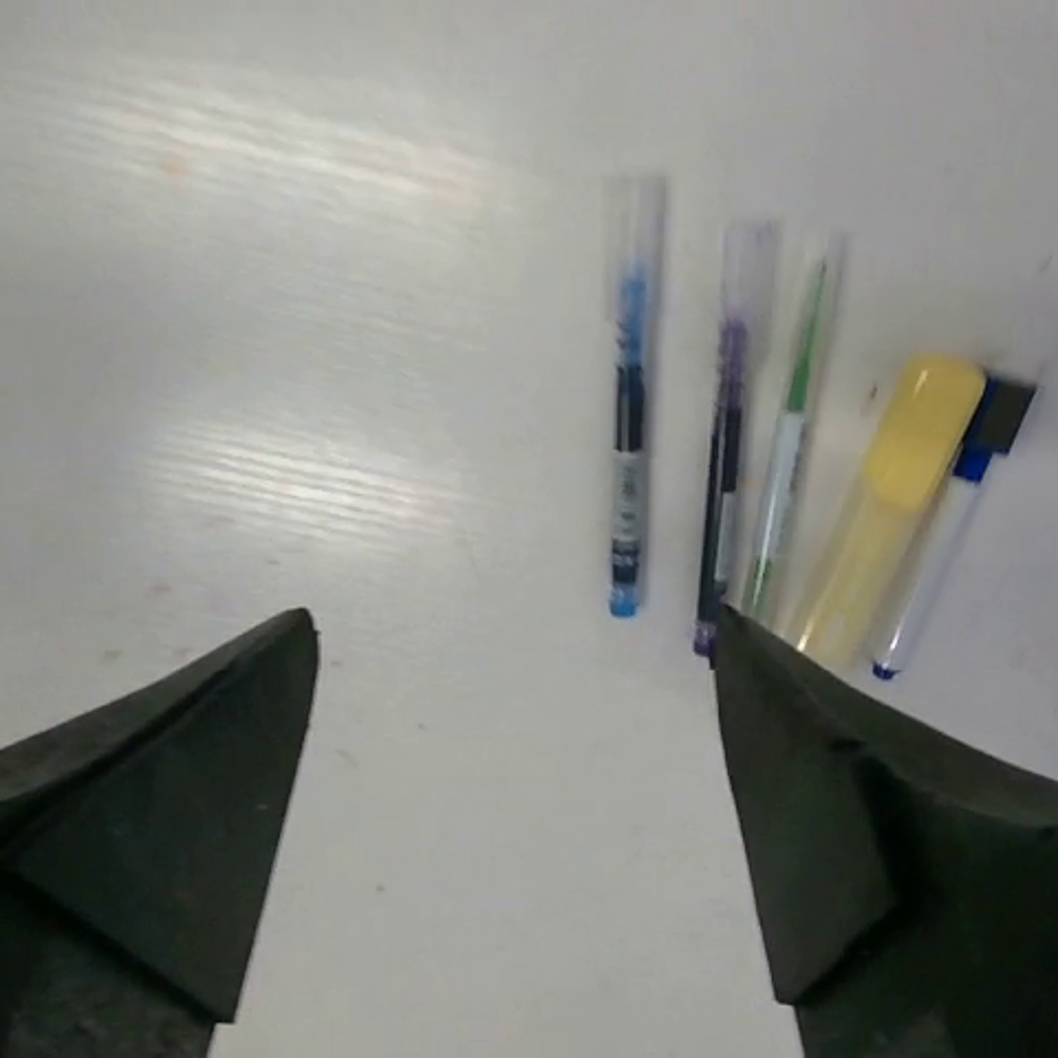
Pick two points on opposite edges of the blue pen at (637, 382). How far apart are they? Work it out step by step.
Real size ≈ 14.1 cm
Edges: (636, 611), (639, 177)
Size in pixels = sqrt((639 - 636)^2 + (611 - 177)^2) = 434 px
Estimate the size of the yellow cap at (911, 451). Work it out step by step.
Real size ≈ 4.6 cm
Edges: (889, 503), (953, 358)
Size in pixels = sqrt((953 - 889)^2 + (503 - 358)^2) = 158 px
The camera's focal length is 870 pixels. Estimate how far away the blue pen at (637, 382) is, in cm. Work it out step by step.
Depth = focal length * real size / size in pixels = 870 * 14.1 / 434 = 28.3 cm
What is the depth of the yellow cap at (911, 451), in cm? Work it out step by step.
Depth = focal length * real size / size in pixels = 870 * 4.6 / 158 = 25.3 cm
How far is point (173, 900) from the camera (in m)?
0.096
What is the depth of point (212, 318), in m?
0.295
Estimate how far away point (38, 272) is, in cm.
29.9
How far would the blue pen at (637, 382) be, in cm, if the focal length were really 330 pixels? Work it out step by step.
Depth = focal length * real size / size in pixels = 330 * 14.1 / 434 = 10.7 cm
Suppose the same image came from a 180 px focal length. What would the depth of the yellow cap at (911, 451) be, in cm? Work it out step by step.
Depth = focal length * real size / size in pixels = 180 * 4.6 / 158 = 5.2 cm
